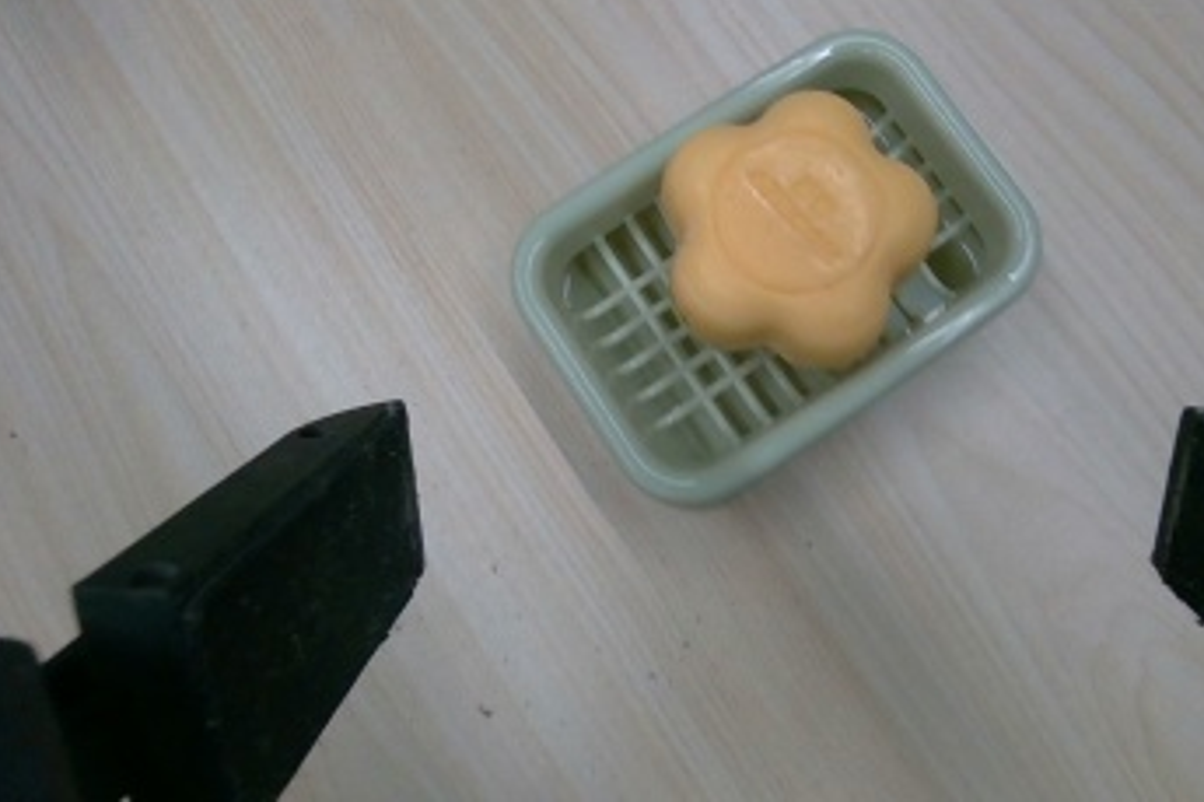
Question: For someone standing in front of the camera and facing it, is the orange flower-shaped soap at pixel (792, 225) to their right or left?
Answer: left

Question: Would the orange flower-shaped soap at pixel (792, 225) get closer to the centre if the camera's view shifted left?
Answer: no

